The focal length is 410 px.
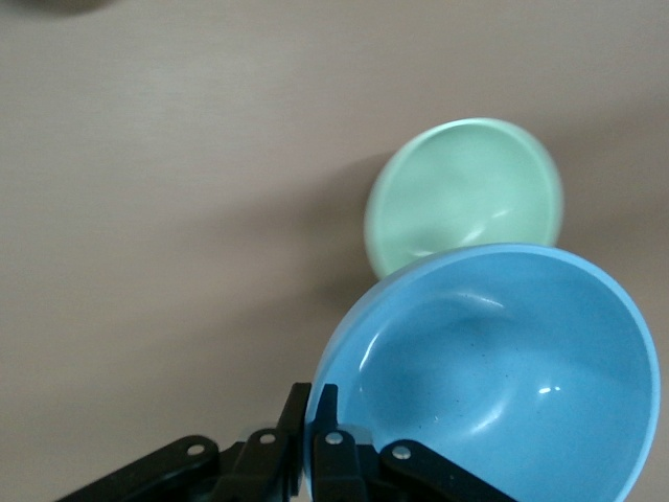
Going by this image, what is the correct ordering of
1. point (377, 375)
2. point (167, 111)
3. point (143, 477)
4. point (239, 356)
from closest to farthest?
1. point (143, 477)
2. point (377, 375)
3. point (167, 111)
4. point (239, 356)

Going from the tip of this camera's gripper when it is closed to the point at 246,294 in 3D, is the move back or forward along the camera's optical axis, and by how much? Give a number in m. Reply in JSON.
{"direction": "forward", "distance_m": 0.151}

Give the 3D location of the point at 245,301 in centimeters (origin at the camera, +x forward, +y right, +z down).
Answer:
(31.7, -7.2, 3.6)

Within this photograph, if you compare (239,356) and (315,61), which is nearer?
(315,61)

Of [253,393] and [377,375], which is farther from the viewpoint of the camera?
[253,393]

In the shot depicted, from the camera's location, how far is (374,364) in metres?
0.175

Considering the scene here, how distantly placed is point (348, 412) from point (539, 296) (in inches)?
3.61

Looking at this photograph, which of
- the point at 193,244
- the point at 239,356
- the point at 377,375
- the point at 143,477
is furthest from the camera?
the point at 239,356

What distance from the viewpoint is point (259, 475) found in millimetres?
94

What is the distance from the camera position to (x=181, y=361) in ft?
1.057

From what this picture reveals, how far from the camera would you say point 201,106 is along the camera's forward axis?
274 mm

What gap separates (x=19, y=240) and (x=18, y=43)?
12.6 cm

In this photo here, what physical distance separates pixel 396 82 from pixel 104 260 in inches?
9.74

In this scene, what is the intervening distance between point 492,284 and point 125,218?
0.250 meters

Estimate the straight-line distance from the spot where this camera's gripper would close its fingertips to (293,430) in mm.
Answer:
40

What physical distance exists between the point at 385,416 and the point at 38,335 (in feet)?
0.895

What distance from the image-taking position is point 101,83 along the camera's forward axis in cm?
26.2

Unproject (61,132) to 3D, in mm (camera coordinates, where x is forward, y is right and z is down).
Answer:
(266, -183, -82)

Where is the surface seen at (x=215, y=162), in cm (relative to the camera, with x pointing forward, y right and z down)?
(28.6, -8.6, -6.6)

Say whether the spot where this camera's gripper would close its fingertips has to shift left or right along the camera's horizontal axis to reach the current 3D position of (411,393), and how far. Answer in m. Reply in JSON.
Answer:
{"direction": "right", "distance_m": 0.043}

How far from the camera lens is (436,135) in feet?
0.922

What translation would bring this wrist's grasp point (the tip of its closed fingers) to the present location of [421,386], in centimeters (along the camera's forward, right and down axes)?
(1.2, 4.7, -0.5)

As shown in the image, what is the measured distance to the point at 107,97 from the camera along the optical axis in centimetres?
26.5

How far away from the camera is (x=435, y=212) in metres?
0.304

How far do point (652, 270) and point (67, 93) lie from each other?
490 mm

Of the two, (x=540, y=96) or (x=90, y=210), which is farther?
(x=540, y=96)

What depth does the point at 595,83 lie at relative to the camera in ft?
1.019
